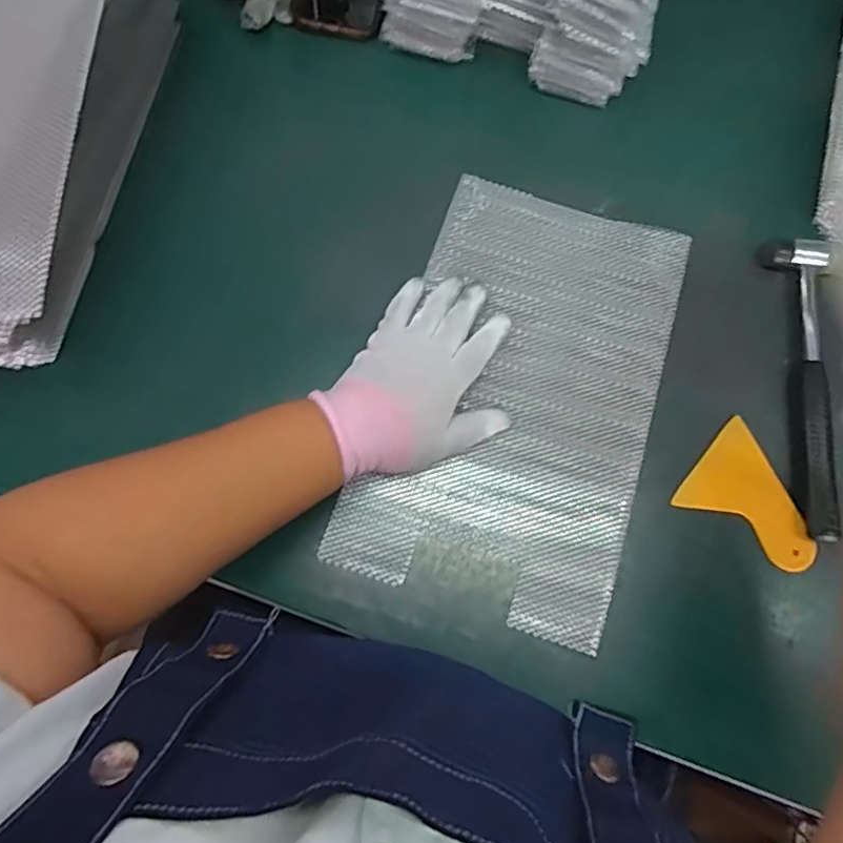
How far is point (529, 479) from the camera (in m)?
0.463
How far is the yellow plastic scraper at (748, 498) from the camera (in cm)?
44.9
